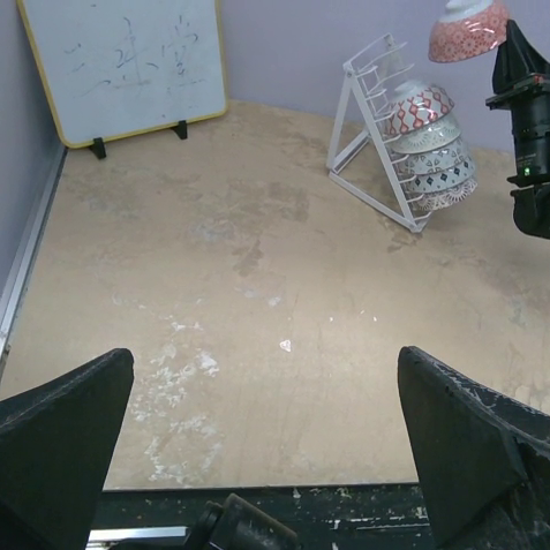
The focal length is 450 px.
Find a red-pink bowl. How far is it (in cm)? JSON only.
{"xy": [472, 28], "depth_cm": 57.4}
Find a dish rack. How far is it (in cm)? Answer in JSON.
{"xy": [374, 68], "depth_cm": 68.6}
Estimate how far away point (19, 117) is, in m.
0.589
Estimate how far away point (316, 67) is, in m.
0.843
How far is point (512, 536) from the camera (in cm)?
7.2
